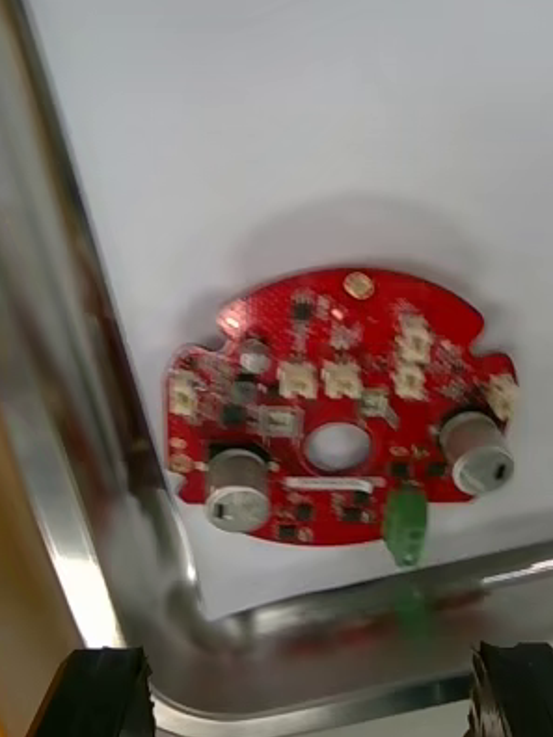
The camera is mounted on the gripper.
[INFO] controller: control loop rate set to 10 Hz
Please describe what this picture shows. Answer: A red circuit board with two cylindrical silver components and a green part lies on a white surface inside a shiny metal tray, with two dark gripper fingertips visible at the bottom edge.
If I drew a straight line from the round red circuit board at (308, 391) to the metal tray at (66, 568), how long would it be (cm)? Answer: 7.3
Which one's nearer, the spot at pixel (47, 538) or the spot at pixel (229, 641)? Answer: spot at pixel (47, 538)
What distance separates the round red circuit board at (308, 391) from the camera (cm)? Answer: 18.2
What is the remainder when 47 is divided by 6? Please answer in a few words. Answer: The remainder is five.
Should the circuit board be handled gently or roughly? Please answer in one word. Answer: Gently
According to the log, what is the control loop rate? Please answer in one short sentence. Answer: The control loop rate is 10 Hz.
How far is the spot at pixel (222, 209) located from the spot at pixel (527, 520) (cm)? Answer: 12.9
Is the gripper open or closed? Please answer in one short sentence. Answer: The gripper is open.
